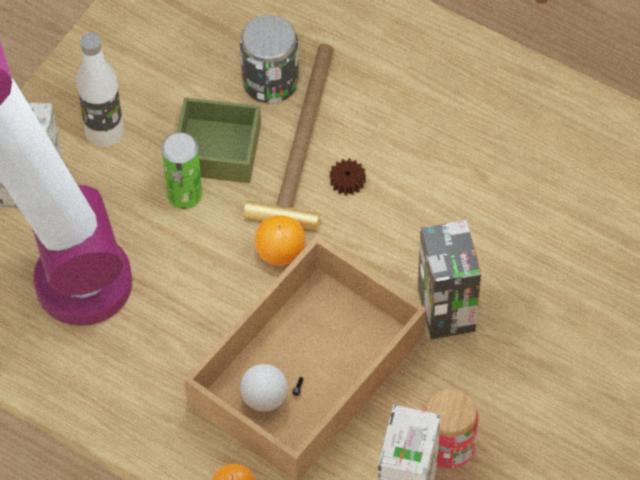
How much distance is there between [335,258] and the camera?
131.15 inches

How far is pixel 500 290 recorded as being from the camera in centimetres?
337.5

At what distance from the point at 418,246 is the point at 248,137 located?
0.322 meters

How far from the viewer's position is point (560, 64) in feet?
11.774

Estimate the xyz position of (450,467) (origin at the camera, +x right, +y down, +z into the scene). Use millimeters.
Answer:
(183, 318, 3215)

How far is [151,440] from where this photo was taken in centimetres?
325.1

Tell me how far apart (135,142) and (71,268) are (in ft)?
1.164

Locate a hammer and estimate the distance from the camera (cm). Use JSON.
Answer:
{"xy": [298, 151], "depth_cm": 347.7}

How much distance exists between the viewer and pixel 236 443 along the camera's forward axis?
10.656ft

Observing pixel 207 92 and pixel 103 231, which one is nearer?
pixel 103 231

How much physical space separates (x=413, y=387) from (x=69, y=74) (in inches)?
30.06

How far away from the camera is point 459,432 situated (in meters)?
3.132

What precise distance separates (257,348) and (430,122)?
0.475m

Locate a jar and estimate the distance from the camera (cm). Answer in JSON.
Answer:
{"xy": [455, 427], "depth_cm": 313.4}

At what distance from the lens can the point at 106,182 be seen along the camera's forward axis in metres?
3.481

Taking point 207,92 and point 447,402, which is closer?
point 447,402

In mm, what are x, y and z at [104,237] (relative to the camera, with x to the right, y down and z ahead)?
(-304, -4, 3236)

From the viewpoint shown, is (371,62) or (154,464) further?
(371,62)

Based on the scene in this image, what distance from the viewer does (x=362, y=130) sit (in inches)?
138.84
